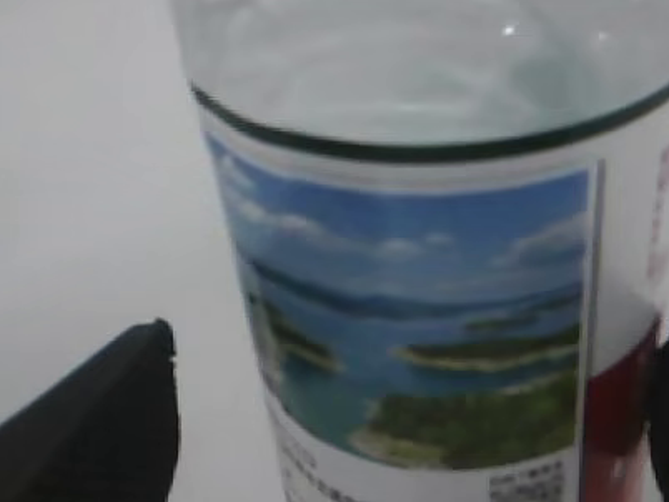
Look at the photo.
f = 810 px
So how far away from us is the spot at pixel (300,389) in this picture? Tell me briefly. Approximately 110 mm.
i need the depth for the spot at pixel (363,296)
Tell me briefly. Close to 93 mm.
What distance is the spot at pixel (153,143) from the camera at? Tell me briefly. It's about 357 mm away.
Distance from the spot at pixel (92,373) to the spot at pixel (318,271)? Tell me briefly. I get 29 mm.
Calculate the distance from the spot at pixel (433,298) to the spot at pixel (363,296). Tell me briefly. Around 8 mm, point to point.
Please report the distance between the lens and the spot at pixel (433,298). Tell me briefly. Roughly 91 mm.
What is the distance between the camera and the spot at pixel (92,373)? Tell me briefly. Approximately 101 mm.
